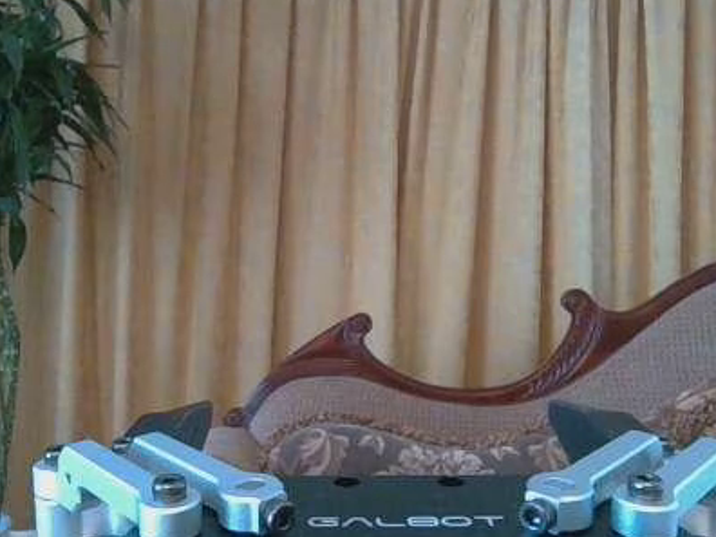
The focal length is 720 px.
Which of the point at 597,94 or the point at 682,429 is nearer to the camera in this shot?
the point at 682,429

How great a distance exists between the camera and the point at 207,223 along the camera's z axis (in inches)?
95.52

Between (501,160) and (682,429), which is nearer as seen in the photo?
(682,429)

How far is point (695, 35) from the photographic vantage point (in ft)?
7.771

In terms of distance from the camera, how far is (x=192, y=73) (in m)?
2.432

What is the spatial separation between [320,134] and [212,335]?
77.8 cm

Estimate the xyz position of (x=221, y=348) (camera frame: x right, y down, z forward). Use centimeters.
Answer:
(-46.6, 27.0, 243.1)

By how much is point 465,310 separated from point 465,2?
1.041 m

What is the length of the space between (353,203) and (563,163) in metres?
0.704

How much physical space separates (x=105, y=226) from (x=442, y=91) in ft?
4.081

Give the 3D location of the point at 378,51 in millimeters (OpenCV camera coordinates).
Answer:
(70, -736, 2393)

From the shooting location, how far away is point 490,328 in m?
2.378

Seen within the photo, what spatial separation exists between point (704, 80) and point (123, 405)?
7.279 ft

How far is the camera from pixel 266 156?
7.939 feet

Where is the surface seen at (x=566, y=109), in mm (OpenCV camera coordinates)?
(689, -527, 2346)

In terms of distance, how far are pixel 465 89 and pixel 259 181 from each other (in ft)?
2.501

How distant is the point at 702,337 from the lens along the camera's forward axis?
5.775 ft

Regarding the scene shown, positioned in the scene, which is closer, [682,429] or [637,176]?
[682,429]

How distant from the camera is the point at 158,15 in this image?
2.439 m

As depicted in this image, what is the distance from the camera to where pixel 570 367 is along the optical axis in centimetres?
183.2

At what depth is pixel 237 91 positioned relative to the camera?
2.425 meters
